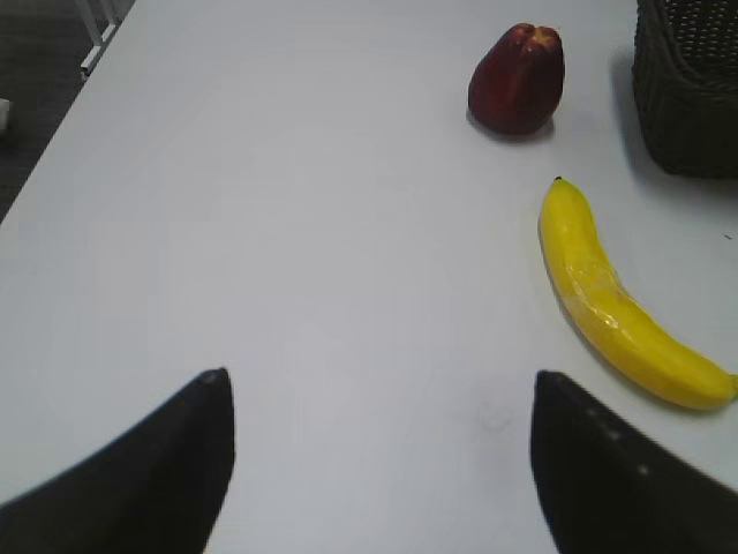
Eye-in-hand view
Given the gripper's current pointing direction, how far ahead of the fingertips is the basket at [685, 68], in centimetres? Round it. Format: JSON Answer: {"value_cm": 31}
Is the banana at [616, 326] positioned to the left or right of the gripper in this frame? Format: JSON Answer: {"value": "right"}
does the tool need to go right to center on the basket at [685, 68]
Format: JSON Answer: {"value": true}
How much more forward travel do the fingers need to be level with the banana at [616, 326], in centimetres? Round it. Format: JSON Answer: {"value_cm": 23}
